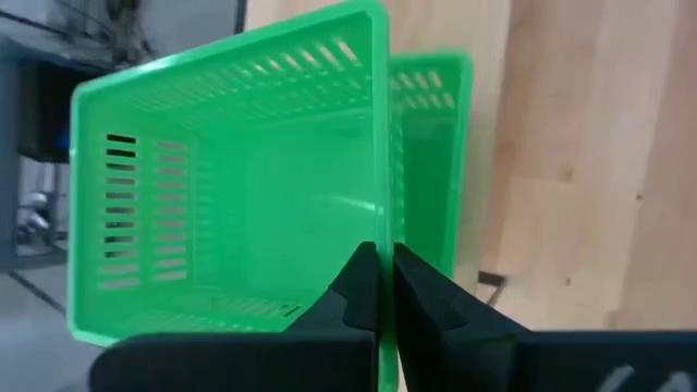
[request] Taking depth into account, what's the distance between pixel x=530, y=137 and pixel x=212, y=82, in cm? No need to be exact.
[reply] Straight line: 26 centimeters.
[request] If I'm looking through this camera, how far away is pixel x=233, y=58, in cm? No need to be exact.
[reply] Estimated at 15 centimeters.
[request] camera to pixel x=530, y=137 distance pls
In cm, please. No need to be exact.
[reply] Close to 31 centimeters.
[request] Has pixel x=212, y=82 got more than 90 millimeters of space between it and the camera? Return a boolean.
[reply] true
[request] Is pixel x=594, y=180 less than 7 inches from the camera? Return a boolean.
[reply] false
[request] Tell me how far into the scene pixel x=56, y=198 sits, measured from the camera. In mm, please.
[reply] Approximately 2023 millimeters.
